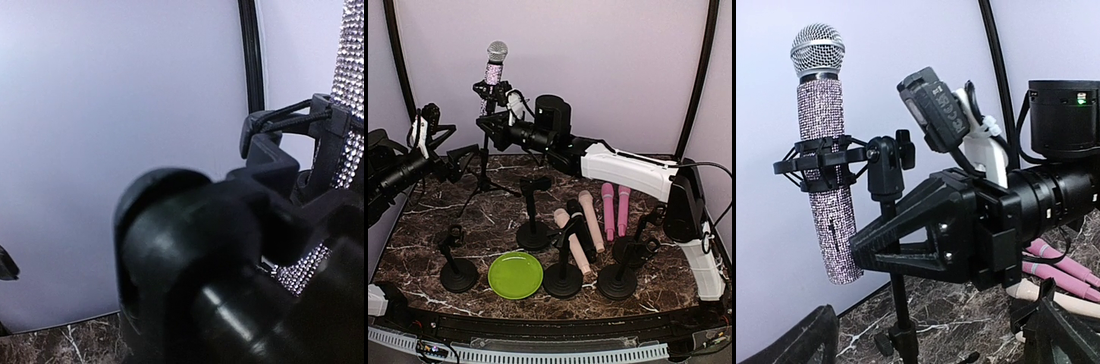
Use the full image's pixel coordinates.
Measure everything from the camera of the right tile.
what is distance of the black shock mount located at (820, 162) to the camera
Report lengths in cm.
17.5 cm
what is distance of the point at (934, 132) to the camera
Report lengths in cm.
15.5 cm
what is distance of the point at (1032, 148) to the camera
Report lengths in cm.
19.7 cm
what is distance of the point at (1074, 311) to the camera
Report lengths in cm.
39.1 cm
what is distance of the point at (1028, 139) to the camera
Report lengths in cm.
89.9 cm
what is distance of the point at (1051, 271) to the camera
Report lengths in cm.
49.7 cm
